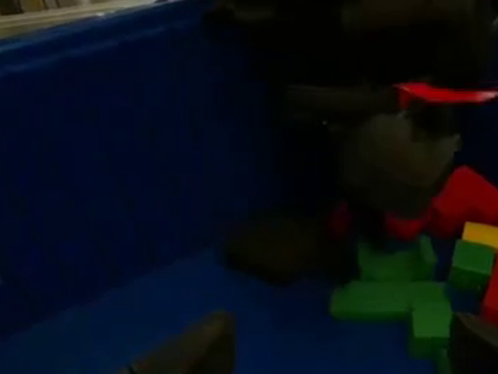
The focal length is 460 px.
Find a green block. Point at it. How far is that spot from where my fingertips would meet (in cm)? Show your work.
Where the fingertips would meet: at (343, 328), depth ≈ 10.9 cm
Green block: at (473, 256), depth ≈ 36.3 cm
Forward = object depth − fingertip depth = 36.3 − 10.9 = 25.4 cm
Right of the fingertips ≈ 12.7 cm
Down from the fingertips ≈ -1.4 cm
Straight-line distance = √(forward² + right² + down²) = √(25.4² + 12.7² + (-1.4)²) = 28.4 cm
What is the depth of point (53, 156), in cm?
28.7
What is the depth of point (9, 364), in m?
0.34
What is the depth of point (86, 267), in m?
0.35
